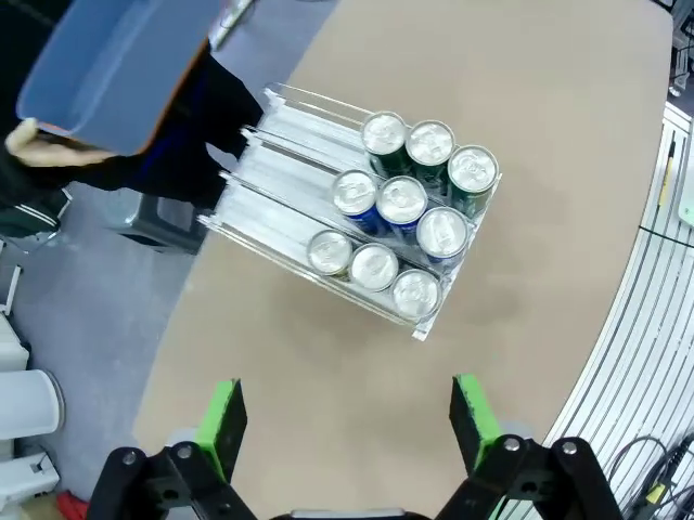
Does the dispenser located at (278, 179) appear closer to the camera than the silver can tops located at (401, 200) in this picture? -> nope
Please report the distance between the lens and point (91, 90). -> approximately 40.3cm
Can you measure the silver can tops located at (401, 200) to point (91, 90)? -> approximately 42.9cm
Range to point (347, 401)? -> approximately 52.9cm
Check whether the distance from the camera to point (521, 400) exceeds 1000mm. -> nope
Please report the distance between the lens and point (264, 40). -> approximately 173.4cm
